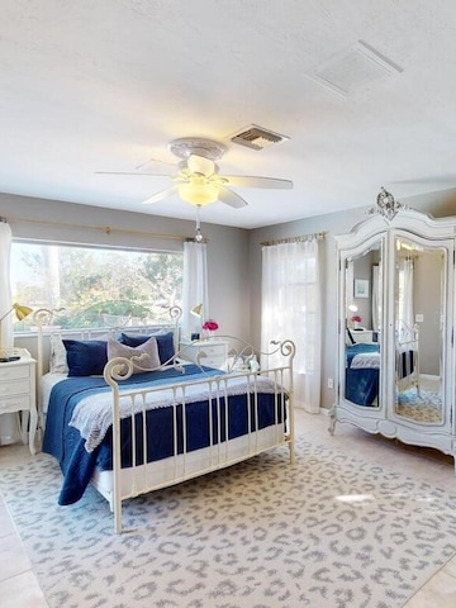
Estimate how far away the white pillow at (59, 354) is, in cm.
389.8
